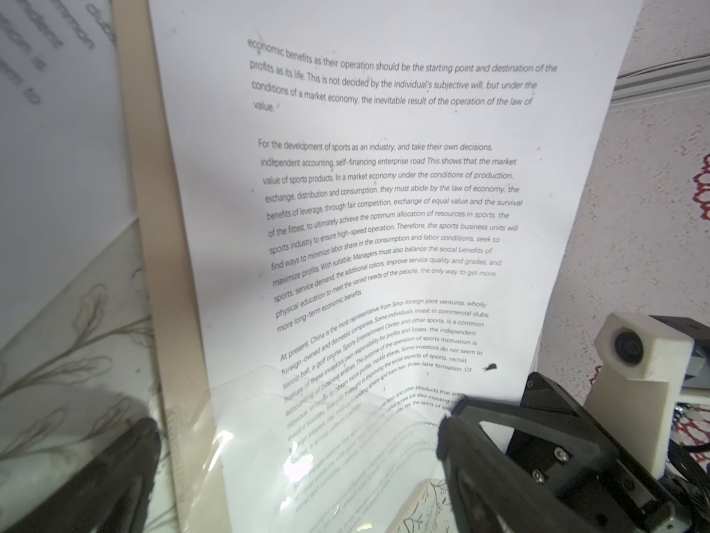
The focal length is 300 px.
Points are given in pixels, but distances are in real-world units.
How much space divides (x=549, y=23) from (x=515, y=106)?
35mm

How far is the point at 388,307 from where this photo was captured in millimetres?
186

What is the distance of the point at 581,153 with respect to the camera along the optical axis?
0.610ft

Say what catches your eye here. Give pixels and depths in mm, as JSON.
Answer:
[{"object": "sheet", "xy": [387, 207], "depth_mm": 168}]

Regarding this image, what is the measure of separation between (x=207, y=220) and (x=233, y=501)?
0.105m

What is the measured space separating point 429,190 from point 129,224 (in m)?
0.152

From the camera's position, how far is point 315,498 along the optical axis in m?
0.154

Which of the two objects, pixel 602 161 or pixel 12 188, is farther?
pixel 602 161

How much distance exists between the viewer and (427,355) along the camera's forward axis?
216mm

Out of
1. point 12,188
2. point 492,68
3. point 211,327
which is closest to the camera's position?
point 12,188

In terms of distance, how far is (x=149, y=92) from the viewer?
0.252 ft

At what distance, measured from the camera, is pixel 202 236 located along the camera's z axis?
0.093 m

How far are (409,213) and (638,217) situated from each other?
0.687 metres

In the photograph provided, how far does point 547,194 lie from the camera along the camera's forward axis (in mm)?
193

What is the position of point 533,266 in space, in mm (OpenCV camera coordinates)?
(107, 0, 205)

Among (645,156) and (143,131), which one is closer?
(143,131)

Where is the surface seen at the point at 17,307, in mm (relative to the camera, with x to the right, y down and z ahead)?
(-82, 9, 59)

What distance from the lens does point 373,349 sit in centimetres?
17.9
